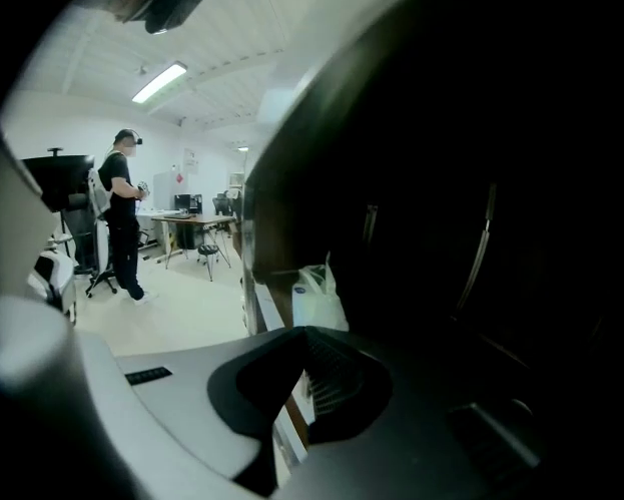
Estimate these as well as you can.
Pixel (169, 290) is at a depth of 132.1 centimeters.
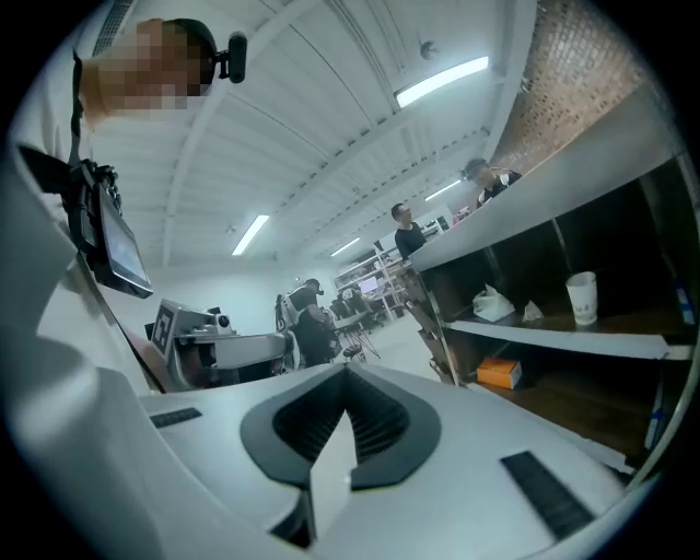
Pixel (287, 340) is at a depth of 15.6 centimeters.
